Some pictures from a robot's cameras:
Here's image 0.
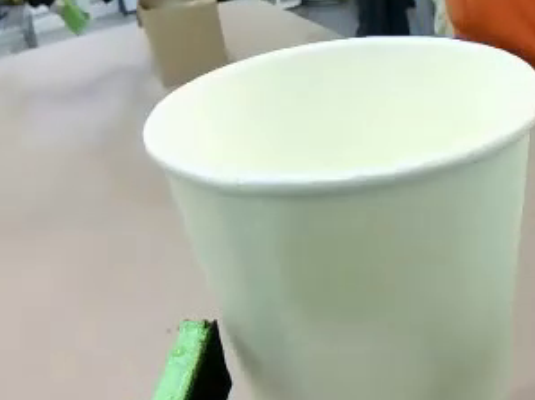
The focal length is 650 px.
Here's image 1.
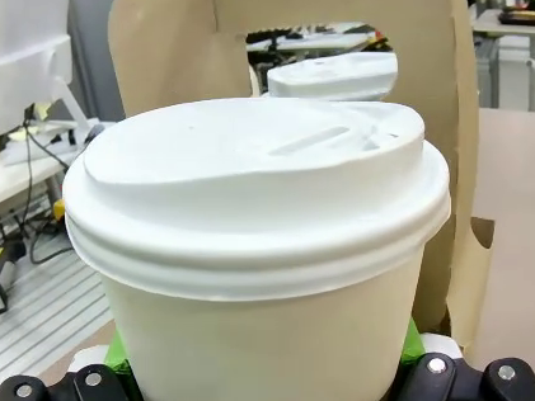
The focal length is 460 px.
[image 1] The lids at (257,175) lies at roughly 2.7in from the camera.
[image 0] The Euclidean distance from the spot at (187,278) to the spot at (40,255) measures 4.9in.
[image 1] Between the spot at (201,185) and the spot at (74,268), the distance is 26.8in.
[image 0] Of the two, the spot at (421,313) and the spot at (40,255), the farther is the spot at (40,255).
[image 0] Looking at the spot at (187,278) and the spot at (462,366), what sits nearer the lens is the spot at (462,366).
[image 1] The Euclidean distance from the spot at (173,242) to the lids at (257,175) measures 0.6in.
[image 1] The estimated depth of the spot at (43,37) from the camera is 35.5in.
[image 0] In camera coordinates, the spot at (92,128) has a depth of 25.9in.
